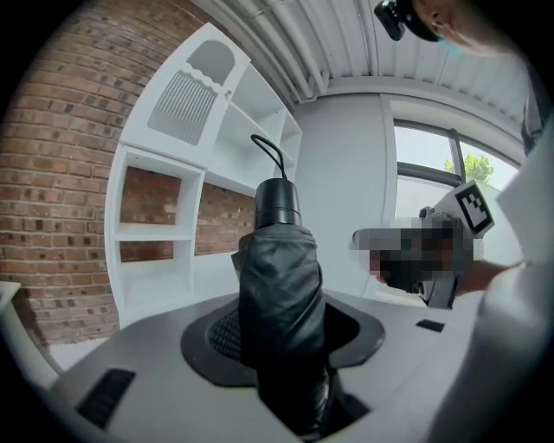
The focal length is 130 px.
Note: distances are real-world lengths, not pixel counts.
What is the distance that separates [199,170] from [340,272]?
1215mm

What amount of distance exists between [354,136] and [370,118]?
29.0 cm

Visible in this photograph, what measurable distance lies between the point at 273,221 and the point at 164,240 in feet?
1.44

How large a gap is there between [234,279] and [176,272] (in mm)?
301

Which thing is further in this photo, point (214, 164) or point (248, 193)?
point (248, 193)

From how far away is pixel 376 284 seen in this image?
0.89 meters

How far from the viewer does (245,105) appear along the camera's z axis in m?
0.71

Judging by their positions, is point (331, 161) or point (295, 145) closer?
point (295, 145)

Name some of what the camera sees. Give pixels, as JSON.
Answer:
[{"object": "folded umbrella", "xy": [279, 277]}]

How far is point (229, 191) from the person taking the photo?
88.4cm

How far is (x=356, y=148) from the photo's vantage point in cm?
103.7

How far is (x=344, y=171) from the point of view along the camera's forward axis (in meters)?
1.08

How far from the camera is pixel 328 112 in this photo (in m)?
1.17

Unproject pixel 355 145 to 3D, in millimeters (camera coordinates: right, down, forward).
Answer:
(716, -730, 1040)

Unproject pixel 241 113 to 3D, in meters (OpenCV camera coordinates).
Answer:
(-0.177, -0.496, 0.483)

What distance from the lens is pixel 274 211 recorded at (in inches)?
4.05

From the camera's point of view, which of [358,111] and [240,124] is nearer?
[240,124]

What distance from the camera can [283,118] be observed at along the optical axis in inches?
29.39
